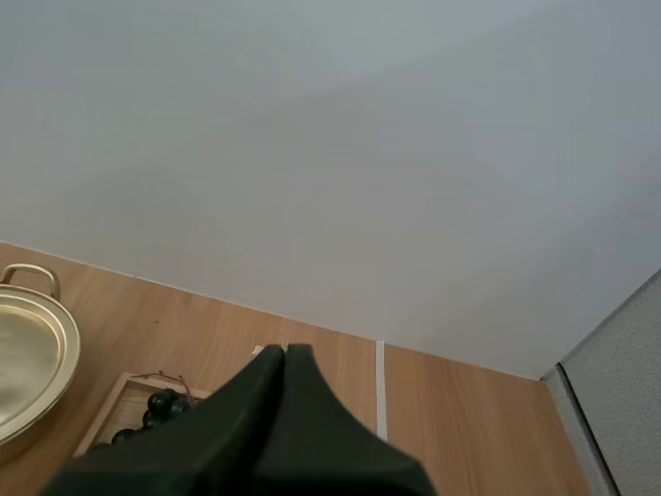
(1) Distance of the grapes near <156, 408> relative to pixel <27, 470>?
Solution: 11.3 cm.
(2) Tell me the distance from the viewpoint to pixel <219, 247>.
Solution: 49.1 cm.
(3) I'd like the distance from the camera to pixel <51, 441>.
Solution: 36.6 cm.
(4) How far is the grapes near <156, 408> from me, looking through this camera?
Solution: 37.0 cm.
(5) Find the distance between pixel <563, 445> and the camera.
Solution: 52.1 cm.
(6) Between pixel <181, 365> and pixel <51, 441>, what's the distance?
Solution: 13.4 cm.
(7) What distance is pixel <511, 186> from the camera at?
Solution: 41.3 cm.
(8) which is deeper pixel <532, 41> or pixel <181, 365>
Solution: Pixel <181, 365>.
